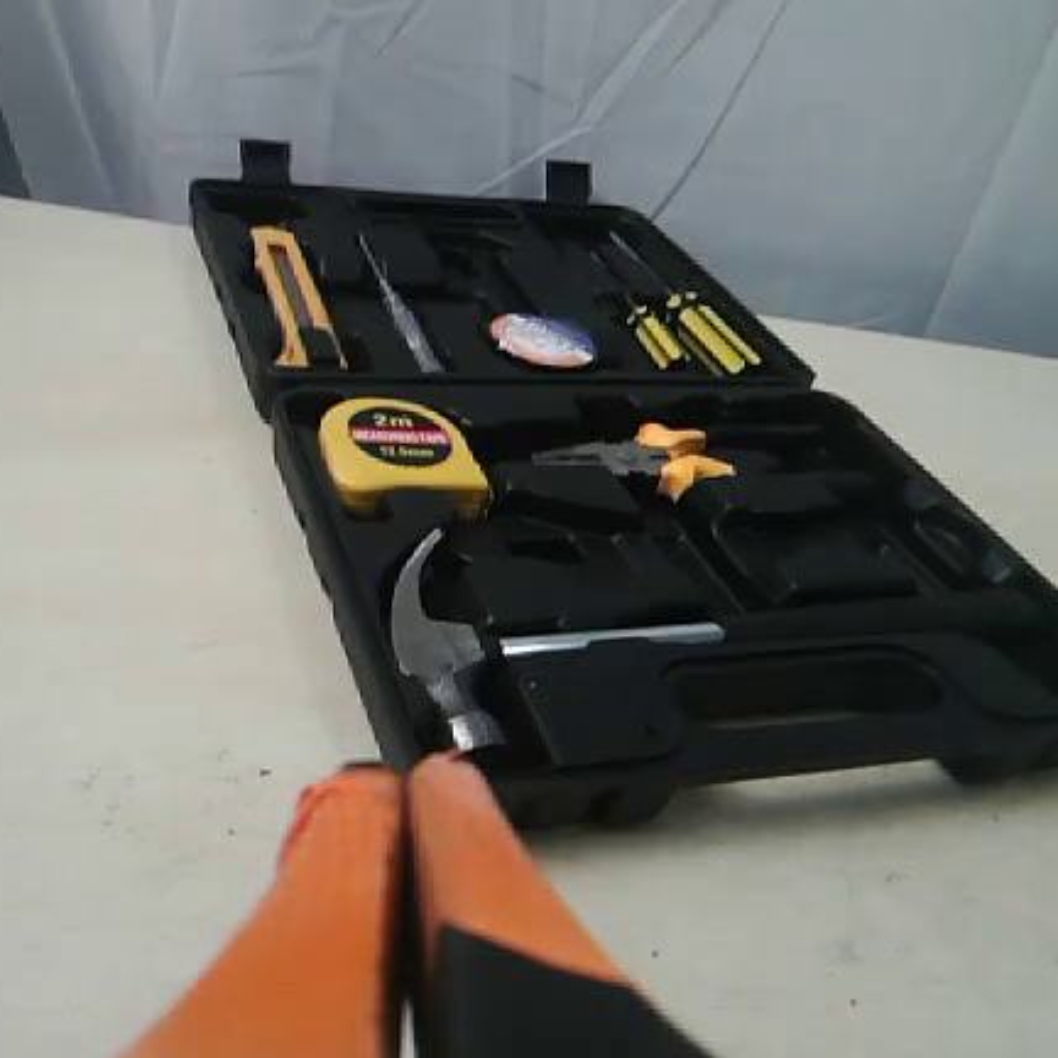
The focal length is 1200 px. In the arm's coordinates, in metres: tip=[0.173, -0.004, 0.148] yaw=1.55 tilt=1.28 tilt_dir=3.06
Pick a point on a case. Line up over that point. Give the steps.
Case: at (875, 625)
Going straight down, the gripper lands: below the image
Offset right in the image ≈ 0.190 m
Offset up in the image ≈ 0.224 m
Image right, in the arm's axes = (cos(yaw), sin(yaw)) = (cos(1.55), sin(1.55)) = (0.021, 1.000)
Image up, in the arm's axes = (-sin(yaw), cos(yaw)) = (-1.000, 0.021)
Move = offset right × image right + offset up × image up = 0.190 × (0.021, 1.000) + 0.224 × (-1.000, 0.021) = (-0.220, 0.195) m
Goal = tip + move = (0.173, -0.004) + (-0.220, 0.195) = (-0.047, 0.191) m
Length of the move = √((-0.220)² + 0.195²) = 0.294 m
Lined up already (within 0.02 m)? 0.294 ≥ 0.02, so no
